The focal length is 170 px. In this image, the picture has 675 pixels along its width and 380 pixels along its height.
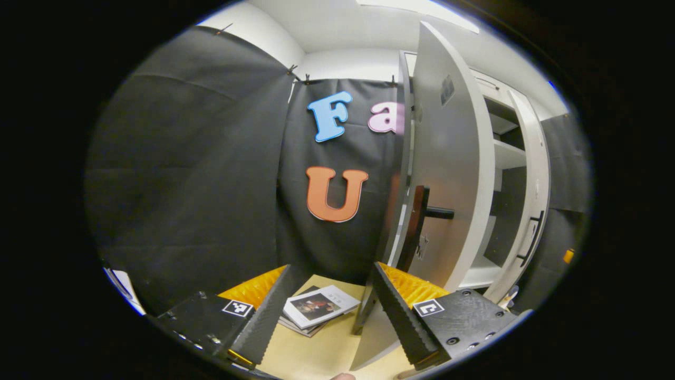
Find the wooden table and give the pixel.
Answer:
(316, 353)

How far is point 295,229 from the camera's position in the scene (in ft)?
2.969

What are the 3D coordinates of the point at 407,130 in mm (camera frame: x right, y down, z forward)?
(153, -154, 317)

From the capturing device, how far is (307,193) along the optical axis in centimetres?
89.7

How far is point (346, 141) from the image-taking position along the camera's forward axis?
34.46 inches

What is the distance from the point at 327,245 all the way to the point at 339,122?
2.561ft

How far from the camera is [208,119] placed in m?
0.454

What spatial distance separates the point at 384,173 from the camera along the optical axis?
846mm

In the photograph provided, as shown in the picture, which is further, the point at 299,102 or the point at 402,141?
the point at 299,102

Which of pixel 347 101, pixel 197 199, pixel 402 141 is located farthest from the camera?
pixel 347 101

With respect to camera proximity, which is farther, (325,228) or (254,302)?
(325,228)

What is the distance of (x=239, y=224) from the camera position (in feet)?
2.177

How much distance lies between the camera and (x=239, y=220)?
2.171 feet

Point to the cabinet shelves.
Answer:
(509, 155)

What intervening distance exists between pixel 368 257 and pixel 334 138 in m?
0.775

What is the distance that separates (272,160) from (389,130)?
2.108 feet

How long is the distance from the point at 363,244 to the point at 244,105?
3.260 ft

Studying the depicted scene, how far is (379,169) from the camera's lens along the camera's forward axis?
0.850 meters

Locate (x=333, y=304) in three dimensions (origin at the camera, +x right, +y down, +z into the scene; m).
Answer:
(-0.014, 0.470, 0.502)
